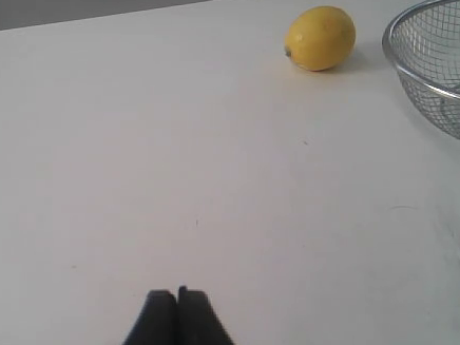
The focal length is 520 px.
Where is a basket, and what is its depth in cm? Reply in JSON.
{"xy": [446, 44], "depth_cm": 43.7}
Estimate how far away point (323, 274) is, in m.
0.308
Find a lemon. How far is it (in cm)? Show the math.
Position in the image: (322, 36)
Endpoints: (285, 38), (355, 38)
Size in the image = 355 - 285 = 70 px
Physical size ≈ 6.1 cm
Depth = focal length · physical size / size in the image = 520 · 6.1 / 70 = 45.3 cm
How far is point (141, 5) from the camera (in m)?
0.966
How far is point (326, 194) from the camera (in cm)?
36.0
